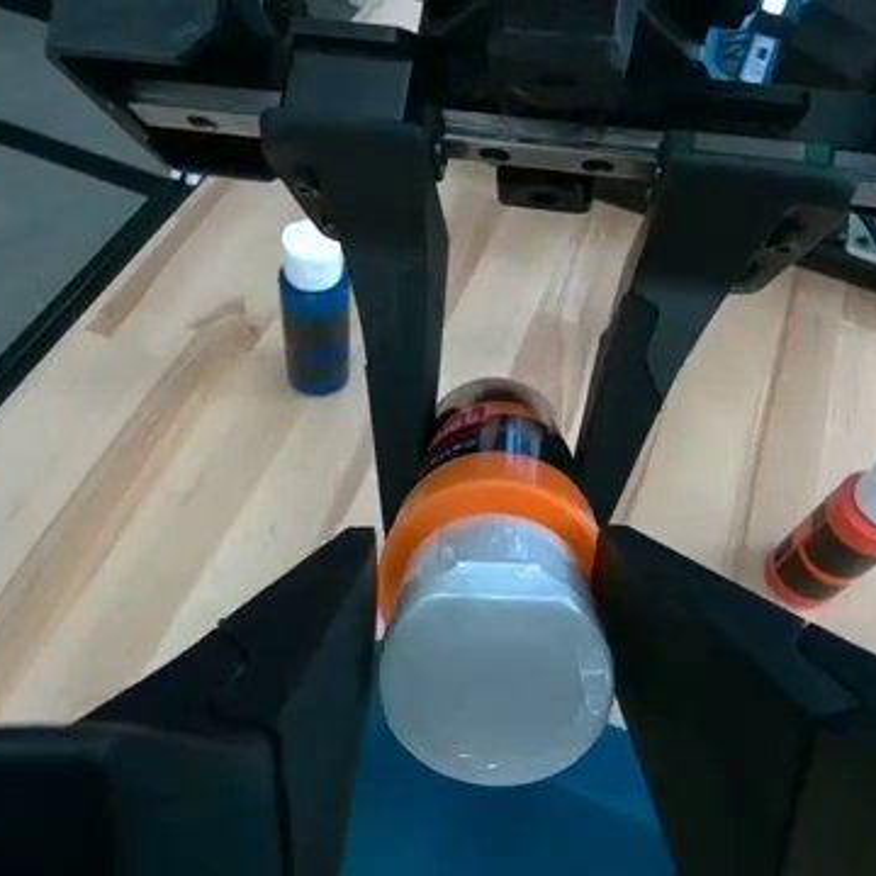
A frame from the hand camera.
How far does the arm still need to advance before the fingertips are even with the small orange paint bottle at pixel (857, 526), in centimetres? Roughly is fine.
19
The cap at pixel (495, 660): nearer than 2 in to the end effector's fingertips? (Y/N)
Y
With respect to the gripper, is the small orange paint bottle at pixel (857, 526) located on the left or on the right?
right
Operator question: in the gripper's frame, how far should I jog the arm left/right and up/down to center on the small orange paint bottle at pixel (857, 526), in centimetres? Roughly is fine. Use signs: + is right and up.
[16, -9]
